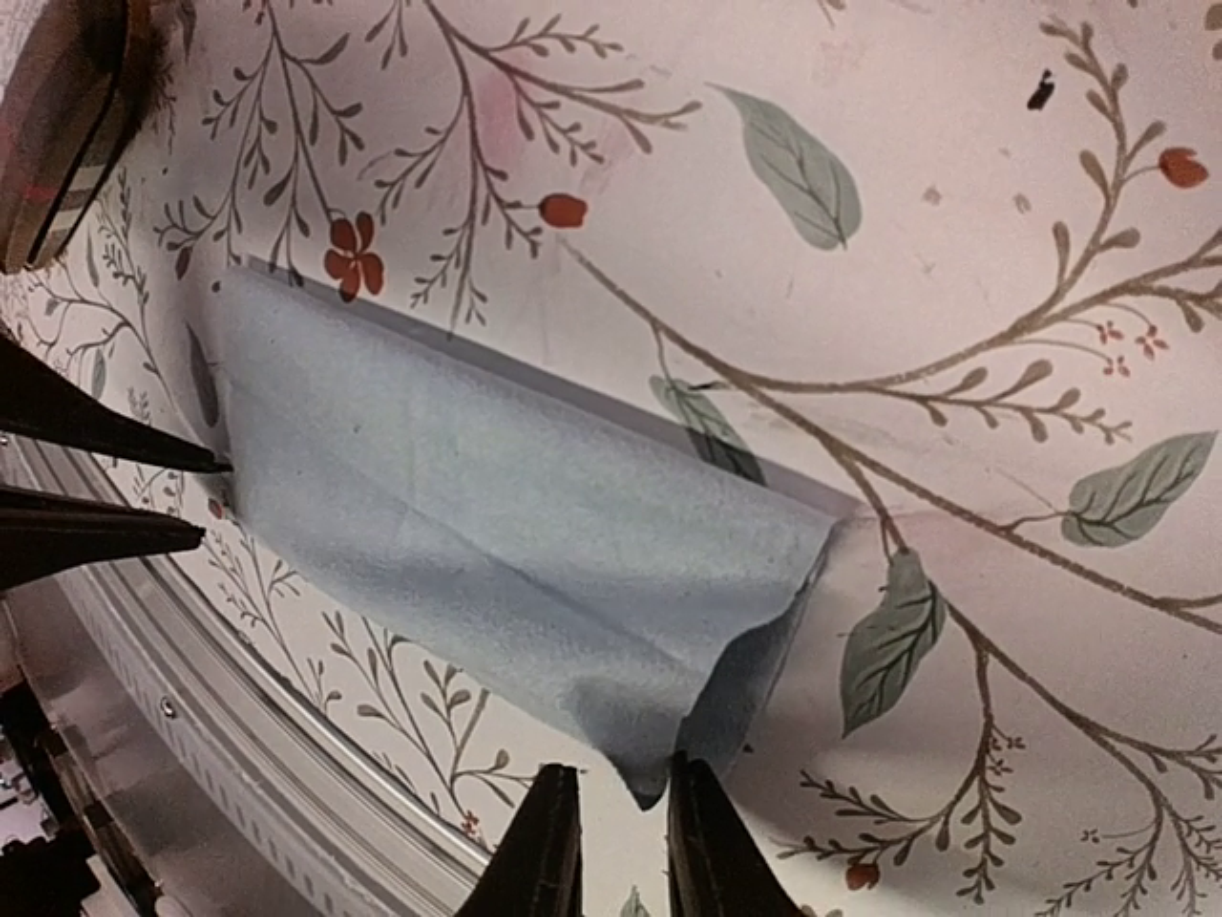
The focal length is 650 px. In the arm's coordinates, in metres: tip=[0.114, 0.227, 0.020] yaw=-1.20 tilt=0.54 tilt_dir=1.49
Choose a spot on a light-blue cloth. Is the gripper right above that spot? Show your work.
Light-blue cloth: pixel (617, 583)
Spot straight below the gripper: (657, 745)
Error right in the picture ~ -0.006 m
Error up in the picture ~ 0.030 m
Picture right, in the arm's axes = (cos(yaw), sin(yaw)) = (cos(-1.20), sin(-1.20)) = (0.362, -0.932)
Picture up, in the arm's axes = (-sin(yaw), cos(yaw)) = (0.932, 0.362)
Move = error right * picture right + error up * picture up = -0.006 * (0.362, -0.932) + 0.030 * (0.932, 0.362) = (0.026, 0.016) m
Goal = tip + move = (0.114, 0.227) + (0.026, 0.016) = (0.140, 0.243) m
Distance to move = sqrt(0.026**2 + 0.016**2) = 0.031 m
Lined up (within 0.02 m)? 0.031 >= 0.02, so no
